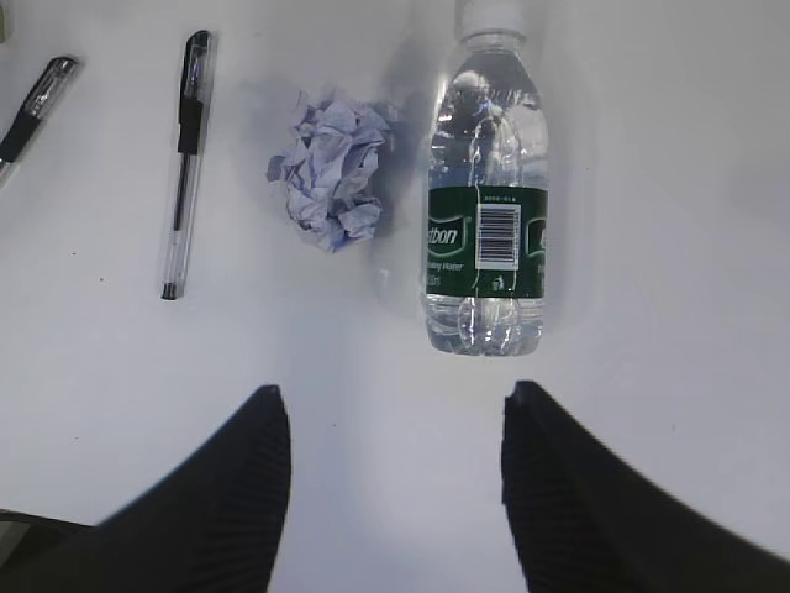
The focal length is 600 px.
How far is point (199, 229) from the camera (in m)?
0.35
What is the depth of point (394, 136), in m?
0.35
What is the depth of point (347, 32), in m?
0.34
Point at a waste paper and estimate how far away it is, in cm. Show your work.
Location: (332, 168)
Opposite edges: (316, 247), (337, 96)
Apparent span = √((337 - 316)² + (247 - 96)²) = 152 px
Real span ≈ 7.5 cm
Depth = focal length × real span / apparent span = 600 × 7.5 / 152 = 29.6 cm
